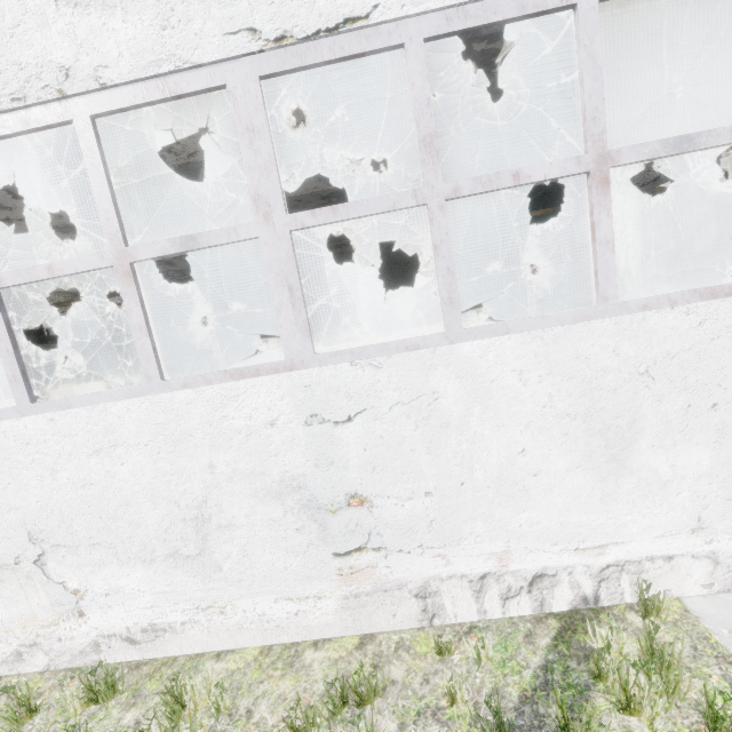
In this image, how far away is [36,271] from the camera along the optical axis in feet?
10.5

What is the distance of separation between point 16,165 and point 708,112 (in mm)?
14984

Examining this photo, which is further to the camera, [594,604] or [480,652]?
[594,604]

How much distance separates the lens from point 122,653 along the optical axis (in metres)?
3.79

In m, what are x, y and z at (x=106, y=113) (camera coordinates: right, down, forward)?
(-2.12, -2.07, 3.00)

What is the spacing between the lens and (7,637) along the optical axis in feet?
12.5

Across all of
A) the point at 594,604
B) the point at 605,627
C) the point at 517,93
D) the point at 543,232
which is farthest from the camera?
the point at 543,232

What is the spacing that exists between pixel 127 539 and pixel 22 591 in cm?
133

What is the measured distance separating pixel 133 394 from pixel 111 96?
2461 millimetres

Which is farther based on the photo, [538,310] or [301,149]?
[538,310]

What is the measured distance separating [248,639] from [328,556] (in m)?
1.27

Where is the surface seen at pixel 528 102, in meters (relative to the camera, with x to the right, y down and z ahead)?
(3.69, -5.97, 8.29)

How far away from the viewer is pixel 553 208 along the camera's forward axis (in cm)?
860

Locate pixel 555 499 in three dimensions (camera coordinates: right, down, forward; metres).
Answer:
(1.71, 1.20, 3.31)

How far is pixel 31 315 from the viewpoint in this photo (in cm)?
1878

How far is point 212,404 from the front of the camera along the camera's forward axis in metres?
3.30

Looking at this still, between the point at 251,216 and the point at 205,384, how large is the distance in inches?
453

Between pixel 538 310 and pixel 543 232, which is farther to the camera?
pixel 543 232

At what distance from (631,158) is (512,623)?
13.6 ft

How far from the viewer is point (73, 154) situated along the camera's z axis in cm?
710

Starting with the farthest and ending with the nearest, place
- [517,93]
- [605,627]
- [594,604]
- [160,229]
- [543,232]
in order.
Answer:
[543,232]
[160,229]
[517,93]
[594,604]
[605,627]

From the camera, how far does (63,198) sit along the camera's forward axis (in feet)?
29.2

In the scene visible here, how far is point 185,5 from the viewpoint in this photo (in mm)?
2783
